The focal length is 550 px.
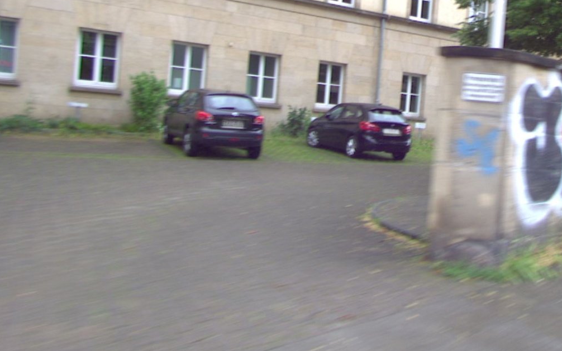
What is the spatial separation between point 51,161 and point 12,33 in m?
8.54

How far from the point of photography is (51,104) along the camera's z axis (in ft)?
57.3

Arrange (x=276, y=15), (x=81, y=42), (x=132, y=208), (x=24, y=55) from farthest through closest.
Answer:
(x=81, y=42) → (x=276, y=15) → (x=24, y=55) → (x=132, y=208)

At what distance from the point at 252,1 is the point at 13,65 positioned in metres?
7.33

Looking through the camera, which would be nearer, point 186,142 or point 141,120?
point 186,142

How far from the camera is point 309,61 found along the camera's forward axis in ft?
65.7

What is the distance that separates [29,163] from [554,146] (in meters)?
8.92

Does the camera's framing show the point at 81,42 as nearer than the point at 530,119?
No

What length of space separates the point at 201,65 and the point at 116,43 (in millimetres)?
2655

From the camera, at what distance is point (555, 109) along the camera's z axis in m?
4.90

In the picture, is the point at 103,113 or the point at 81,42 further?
the point at 81,42

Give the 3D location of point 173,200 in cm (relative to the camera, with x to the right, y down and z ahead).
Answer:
(-138, 30, 778)

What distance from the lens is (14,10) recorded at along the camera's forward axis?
16.8 meters

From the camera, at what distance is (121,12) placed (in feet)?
58.1

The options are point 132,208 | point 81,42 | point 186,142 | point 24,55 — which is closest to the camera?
point 132,208

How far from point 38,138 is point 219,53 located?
6.30 m

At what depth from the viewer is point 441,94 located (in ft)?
15.8

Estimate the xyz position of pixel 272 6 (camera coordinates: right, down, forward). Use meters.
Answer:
(-0.27, -5.69, 19.26)

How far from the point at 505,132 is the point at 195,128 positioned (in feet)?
31.1

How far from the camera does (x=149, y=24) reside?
18.0 meters

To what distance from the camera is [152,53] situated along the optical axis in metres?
18.2

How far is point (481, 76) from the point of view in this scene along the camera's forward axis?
458cm

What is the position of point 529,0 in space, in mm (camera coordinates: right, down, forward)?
(5102, -3468, 10549)
